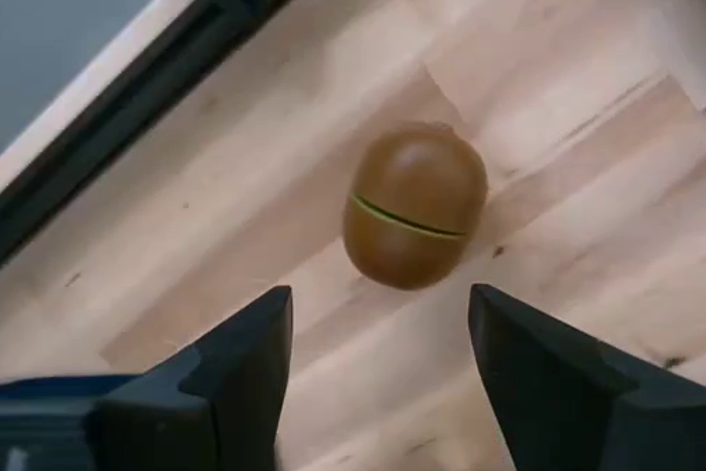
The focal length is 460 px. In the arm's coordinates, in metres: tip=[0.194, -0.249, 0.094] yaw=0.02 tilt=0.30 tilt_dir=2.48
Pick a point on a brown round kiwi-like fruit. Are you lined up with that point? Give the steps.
Brown round kiwi-like fruit: at (421, 182)
Going straight down, the gripper lands at: (410, 250)
Error right in the image ≈ 0.002 m
Error up in the image ≈ 0.025 m
Image right, in the arm's axes = (cos(yaw), sin(yaw)) = (cos(0.02), sin(0.02)) = (1.000, 0.020)
Image up, in the arm's axes = (-sin(yaw), cos(yaw)) = (-0.020, 1.000)
Move = error right × image right + error up × image up = 0.002 × (1.000, 0.020) + 0.025 × (-0.020, 1.000) = (0.002, 0.025) m
Goal = tip + move = (0.194, -0.249) + (0.002, 0.025) = (0.196, -0.224) m
Distance to move = √(0.002² + 0.025²) = 0.025 m
Lined up (within 0.02 m)? 0.025 ≥ 0.02, so no
